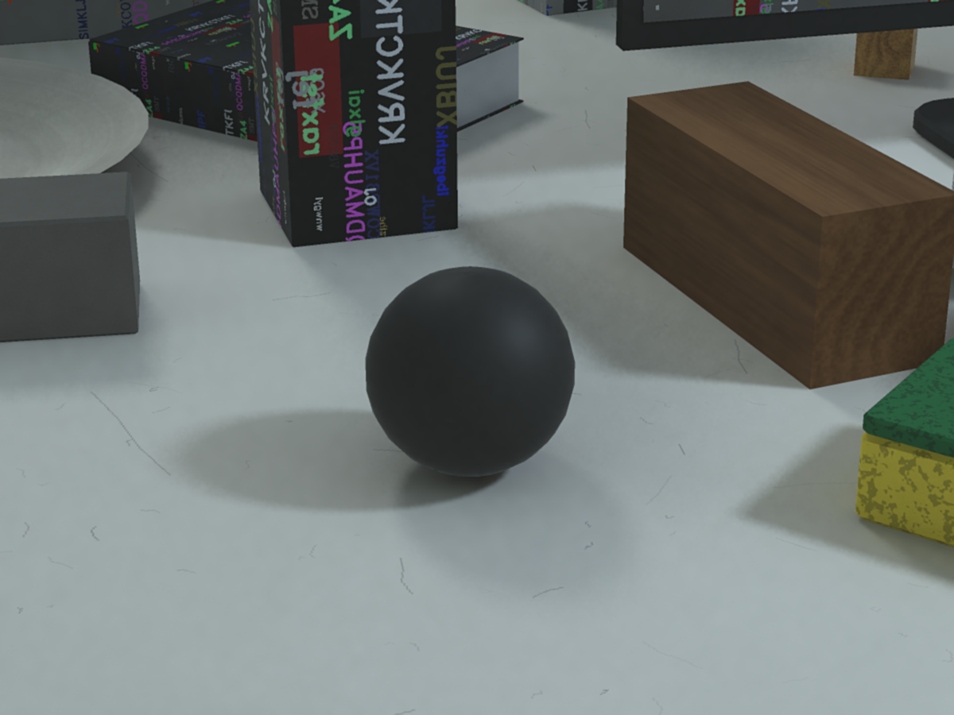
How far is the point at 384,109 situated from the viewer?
2.584 ft

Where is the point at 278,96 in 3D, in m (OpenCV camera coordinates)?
(-0.081, -0.106, 0.787)

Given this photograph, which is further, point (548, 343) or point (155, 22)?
point (155, 22)

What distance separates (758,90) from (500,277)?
0.22 m

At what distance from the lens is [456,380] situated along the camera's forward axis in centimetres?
58.1

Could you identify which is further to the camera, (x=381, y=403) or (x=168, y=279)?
(x=168, y=279)

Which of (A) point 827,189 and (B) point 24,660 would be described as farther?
(A) point 827,189

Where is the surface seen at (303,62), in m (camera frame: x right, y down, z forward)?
(-0.069, -0.118, 0.770)

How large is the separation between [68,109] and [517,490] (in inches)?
16.29

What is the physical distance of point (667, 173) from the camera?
751mm

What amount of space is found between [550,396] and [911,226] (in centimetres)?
15.7

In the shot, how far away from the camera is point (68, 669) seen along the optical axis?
523mm

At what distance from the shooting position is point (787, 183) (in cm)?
68.0

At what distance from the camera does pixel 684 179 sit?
739mm

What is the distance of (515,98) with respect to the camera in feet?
3.21

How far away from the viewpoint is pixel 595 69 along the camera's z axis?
1.03 metres

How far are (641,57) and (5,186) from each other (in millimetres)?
430
